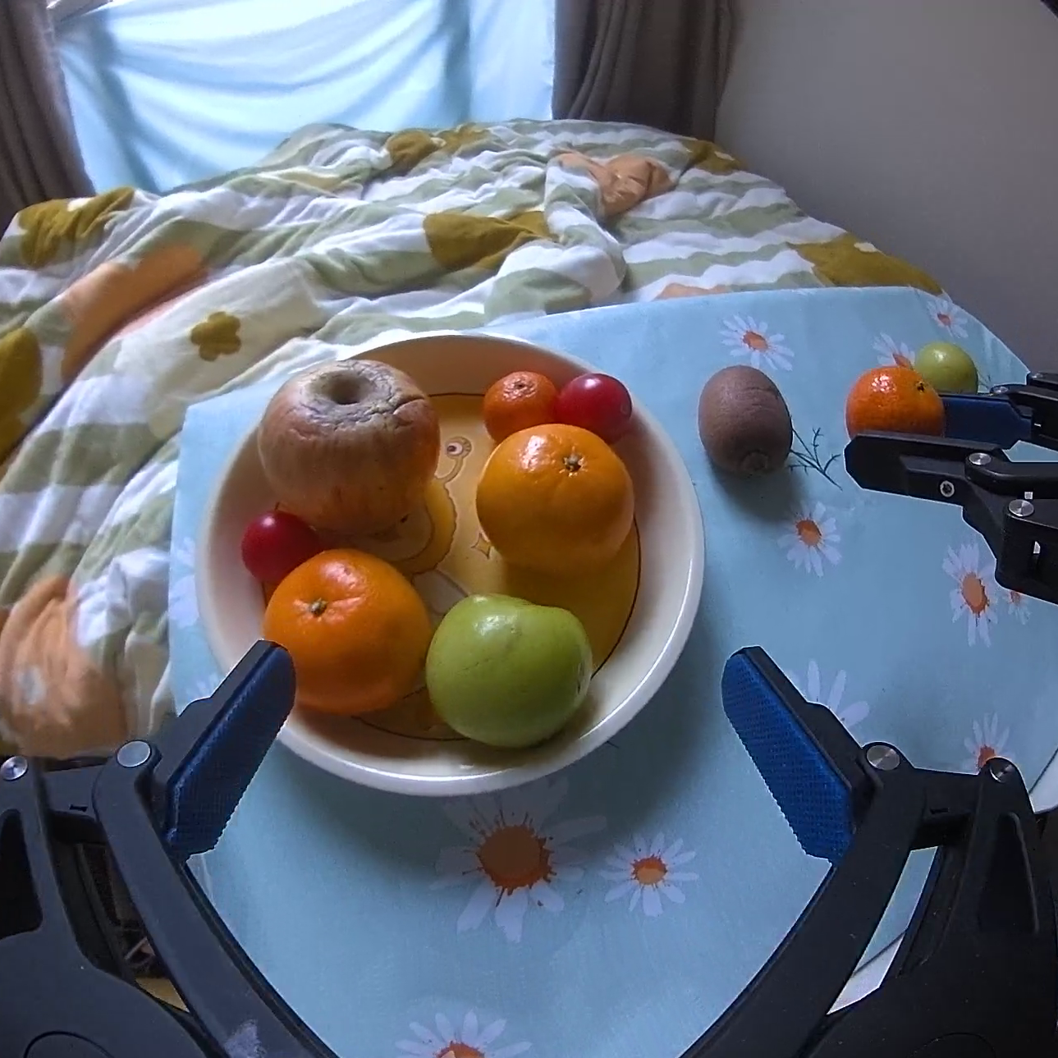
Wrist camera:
[request] After rotating the image 180 degrees, is the green apple at [507, 672] on the right or left of the kiwi at [744, 428]?
[reply] right
[request] Which direction, right or left in the image, do you nudge the kiwi at [744, 428] to move it farther from the small orange at [348, 616]?
[reply] right
[request] Which side of the small orange at [348, 616] would I tap, left or right as seen in the image, to move it closer to the green apple at [507, 672]?
[reply] left
